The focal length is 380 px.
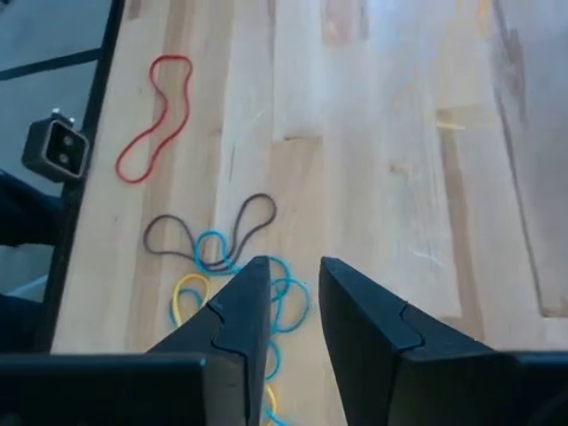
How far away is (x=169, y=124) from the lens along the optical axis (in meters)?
0.363

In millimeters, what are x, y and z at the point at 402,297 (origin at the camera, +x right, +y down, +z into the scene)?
(79, 56, 262)

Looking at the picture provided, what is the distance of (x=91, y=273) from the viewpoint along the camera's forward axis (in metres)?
0.328

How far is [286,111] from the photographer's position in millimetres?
335

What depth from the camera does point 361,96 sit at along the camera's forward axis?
1.056ft

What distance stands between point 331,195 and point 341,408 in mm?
147

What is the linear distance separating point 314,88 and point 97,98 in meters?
0.233

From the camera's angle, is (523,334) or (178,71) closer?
(523,334)

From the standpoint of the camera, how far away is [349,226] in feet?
0.944

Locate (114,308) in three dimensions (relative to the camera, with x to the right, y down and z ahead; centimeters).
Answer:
(-14.0, 7.9, 31.2)

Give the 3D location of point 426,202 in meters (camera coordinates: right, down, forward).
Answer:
(0.101, -0.007, 0.280)

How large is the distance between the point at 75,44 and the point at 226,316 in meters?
2.157

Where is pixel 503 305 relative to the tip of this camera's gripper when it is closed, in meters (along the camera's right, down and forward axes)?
(0.132, 0.040, 0.137)

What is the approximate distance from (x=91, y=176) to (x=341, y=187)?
0.240 metres

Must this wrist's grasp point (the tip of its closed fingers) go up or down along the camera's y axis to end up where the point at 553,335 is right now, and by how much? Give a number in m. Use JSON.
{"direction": "down", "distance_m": 0.055}

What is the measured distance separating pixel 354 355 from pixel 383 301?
0.013 meters

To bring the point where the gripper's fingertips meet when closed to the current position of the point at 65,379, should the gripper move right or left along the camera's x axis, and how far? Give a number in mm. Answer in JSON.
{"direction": "left", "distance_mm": 24}

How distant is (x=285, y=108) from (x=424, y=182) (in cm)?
13.2

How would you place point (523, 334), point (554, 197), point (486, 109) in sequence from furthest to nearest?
point (486, 109) > point (554, 197) > point (523, 334)

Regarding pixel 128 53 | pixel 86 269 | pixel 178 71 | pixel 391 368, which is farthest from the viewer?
pixel 128 53

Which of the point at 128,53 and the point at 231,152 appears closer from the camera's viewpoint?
the point at 231,152

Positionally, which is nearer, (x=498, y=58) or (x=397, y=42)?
(x=498, y=58)

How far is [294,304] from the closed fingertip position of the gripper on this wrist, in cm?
17.5

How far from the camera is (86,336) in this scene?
0.309 metres

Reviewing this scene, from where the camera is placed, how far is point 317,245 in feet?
0.947

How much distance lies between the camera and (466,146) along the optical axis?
0.940 feet

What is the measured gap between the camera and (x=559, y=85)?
285 mm
